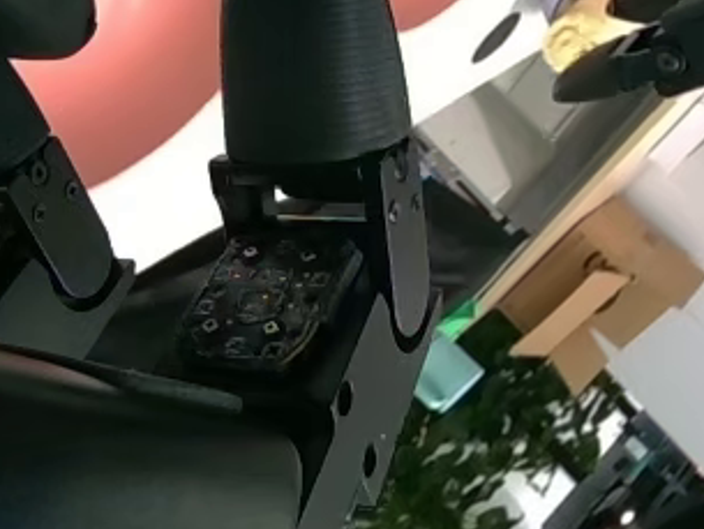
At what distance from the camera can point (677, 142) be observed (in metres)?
2.210

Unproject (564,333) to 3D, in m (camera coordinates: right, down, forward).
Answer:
(0.526, 0.171, 2.294)

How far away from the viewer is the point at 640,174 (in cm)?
228.1

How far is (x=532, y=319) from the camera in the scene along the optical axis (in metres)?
2.335

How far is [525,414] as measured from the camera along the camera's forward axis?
3713 mm

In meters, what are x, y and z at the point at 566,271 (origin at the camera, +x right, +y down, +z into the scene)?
(0.539, 0.016, 2.316)

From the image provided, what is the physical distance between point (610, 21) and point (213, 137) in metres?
0.351

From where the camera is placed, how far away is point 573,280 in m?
2.309

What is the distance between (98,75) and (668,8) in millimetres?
214

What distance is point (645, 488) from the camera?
4412mm

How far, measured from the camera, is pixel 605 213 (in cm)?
227.9

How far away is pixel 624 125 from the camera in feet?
6.709

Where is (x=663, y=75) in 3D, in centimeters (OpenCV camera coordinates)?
(11.0, -6.7, 32.1)

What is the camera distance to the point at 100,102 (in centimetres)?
35.0
